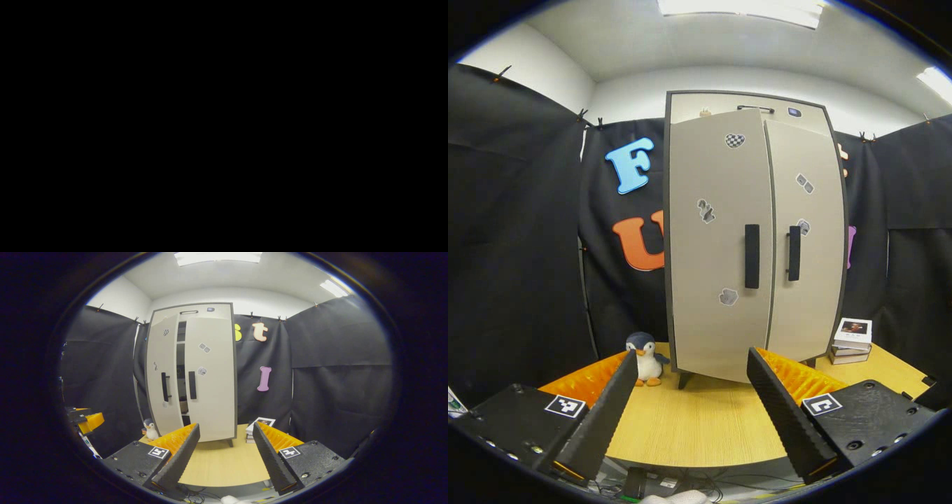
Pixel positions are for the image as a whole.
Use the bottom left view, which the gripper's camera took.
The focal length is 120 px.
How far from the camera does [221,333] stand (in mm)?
548

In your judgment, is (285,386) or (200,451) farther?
(285,386)

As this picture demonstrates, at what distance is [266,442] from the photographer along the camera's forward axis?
0.090m

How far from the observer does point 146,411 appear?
1.110 m

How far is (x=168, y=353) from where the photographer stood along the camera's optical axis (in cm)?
45.0

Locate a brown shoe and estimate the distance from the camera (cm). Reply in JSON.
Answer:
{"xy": [182, 406], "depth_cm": 57.2}

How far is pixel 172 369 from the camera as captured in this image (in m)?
0.448

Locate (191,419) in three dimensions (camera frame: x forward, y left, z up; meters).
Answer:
(0.538, 0.174, -0.228)

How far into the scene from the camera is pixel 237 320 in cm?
113.4

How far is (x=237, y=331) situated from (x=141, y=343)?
1.193 metres

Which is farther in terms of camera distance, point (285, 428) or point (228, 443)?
point (285, 428)

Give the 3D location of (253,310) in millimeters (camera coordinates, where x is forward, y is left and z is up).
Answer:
(1161, -373, 1055)

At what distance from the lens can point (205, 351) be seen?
52.6 cm

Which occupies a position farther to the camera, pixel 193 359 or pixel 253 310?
pixel 253 310

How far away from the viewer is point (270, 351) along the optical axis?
1.150 meters

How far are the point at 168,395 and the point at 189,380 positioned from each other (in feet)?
0.434

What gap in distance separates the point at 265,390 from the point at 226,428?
73.8 cm

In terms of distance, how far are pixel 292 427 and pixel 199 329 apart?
4.960 ft
